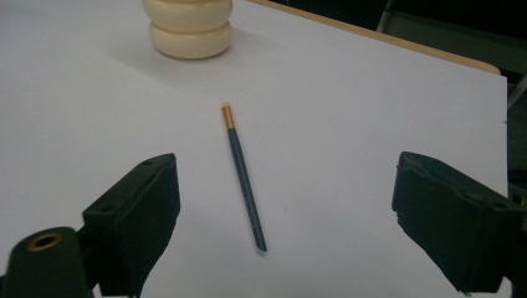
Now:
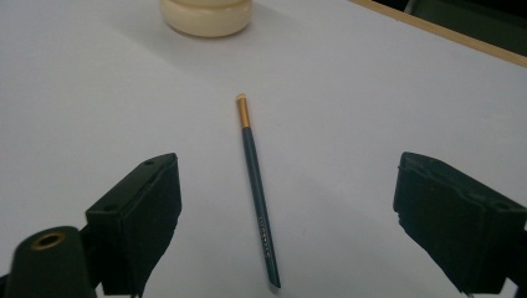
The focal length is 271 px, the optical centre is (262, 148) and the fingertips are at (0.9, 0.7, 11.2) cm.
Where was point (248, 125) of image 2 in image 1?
[233, 129]
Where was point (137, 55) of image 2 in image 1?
[130, 76]
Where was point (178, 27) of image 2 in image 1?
[167, 52]
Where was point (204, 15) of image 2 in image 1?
[189, 40]
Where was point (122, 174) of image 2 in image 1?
[119, 175]
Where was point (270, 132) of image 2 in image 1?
[253, 134]
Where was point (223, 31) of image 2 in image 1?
[206, 53]
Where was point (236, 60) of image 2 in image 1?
[220, 76]
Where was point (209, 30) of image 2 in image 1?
[194, 52]
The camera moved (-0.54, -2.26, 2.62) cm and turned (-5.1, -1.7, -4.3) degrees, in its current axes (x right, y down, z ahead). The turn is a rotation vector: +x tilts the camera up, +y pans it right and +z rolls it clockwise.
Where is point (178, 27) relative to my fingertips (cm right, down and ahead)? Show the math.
In image 1: (167, 52)
Lens distortion: small
Without the rotation = (167, 52) rotated by (5.1, 1.7, 4.3) degrees = (181, 18)
Parallax in y = 18 - 27 = -9 px, too small to triangulate
Depth by eye ~ 28.5 cm
Right of the camera ~ -9.0 cm
Down from the camera ~ -12.8 cm
From the fingertips = (right, down, depth) - fingertips = (-9.0, -12.8, 28.5) - (0.9, 0.7, 11.2) = (-9.9, -13.5, 17.3) cm
Between the fingers? no
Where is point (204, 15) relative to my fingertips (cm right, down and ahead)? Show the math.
In image 1: (189, 40)
Lens distortion: small
Without the rotation = (189, 40) rotated by (5.1, 1.7, 4.3) degrees = (204, 7)
Parallax in y = 7 - 15 = -8 px, too small to triangulate
Depth by eye ~ 26.8 cm
Right of the camera ~ -5.8 cm
Down from the camera ~ -13.3 cm
From the fingertips = (right, down, depth) - fingertips = (-5.8, -13.3, 26.8) - (0.9, 0.7, 11.2) = (-6.7, -14.0, 15.6) cm
Between the fingers? no
